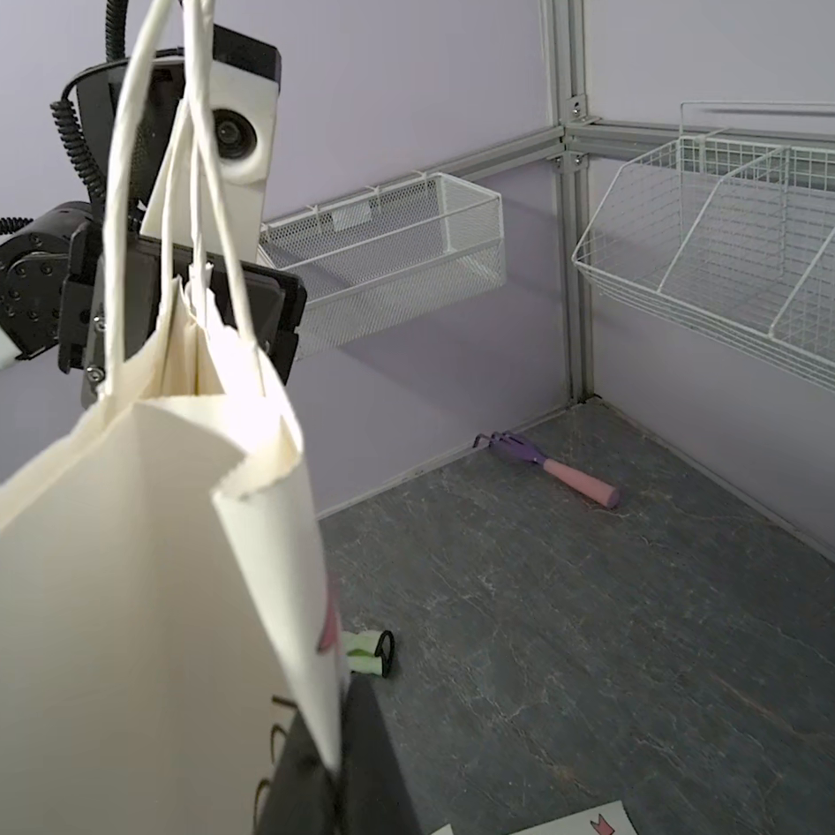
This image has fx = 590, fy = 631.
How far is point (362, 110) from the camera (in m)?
0.724
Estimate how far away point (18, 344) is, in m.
0.293
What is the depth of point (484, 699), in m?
0.586
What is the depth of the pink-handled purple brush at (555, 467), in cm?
81.6
